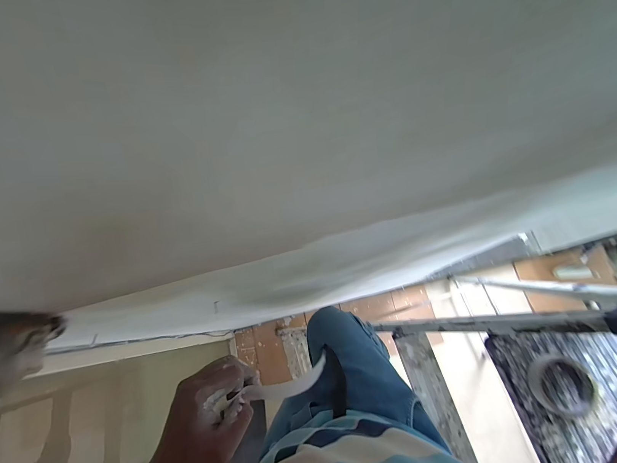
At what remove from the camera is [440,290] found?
2083mm

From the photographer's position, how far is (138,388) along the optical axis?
1.578 m

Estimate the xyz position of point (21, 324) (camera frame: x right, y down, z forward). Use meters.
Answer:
(-0.322, 0.105, 0.308)

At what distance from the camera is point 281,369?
1.939 meters

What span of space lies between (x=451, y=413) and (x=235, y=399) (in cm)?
61.1

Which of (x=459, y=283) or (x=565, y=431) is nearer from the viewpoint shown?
(x=565, y=431)

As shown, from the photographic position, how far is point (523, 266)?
85.04 inches

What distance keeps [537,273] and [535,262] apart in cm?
13.6

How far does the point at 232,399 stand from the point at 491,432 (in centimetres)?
212.5

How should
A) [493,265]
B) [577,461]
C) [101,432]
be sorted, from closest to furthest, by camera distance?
1. [577,461]
2. [101,432]
3. [493,265]

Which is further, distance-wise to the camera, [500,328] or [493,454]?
[493,454]

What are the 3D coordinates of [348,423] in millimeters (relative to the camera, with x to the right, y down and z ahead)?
(63, 302, 430)

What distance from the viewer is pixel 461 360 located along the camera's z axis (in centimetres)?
182.9

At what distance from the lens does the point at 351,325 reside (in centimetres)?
69.1

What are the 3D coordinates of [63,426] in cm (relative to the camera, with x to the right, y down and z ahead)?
(-112.5, 89.5, 125.5)

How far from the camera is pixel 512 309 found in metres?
1.212

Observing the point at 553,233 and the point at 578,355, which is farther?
the point at 553,233

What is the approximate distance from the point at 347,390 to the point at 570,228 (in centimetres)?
185.8

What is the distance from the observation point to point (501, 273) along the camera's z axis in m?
2.001

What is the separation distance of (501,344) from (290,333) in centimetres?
130.9

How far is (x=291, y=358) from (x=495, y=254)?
1.546 m

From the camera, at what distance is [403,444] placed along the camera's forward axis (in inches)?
13.10

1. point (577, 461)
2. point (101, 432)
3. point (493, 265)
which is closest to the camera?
point (577, 461)
